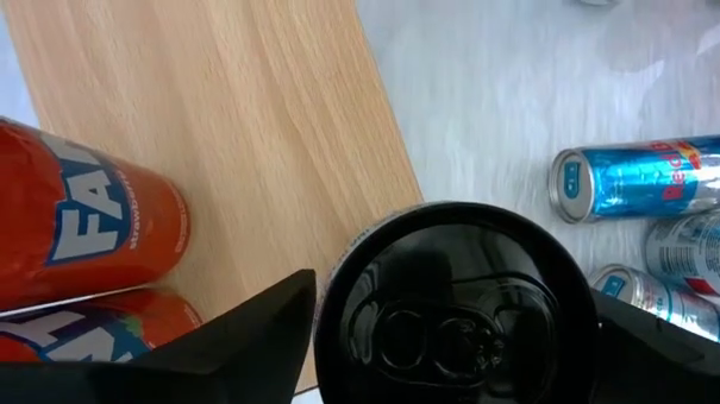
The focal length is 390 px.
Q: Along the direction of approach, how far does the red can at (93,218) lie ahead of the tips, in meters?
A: Roughly 0.025 m.
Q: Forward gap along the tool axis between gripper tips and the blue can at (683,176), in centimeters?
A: Looks like 13.7 cm.
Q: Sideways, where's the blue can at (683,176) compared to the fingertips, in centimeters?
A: Maybe 17.7 cm to the right.
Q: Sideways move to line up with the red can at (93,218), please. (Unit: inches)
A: That's 4.3 in to the left.
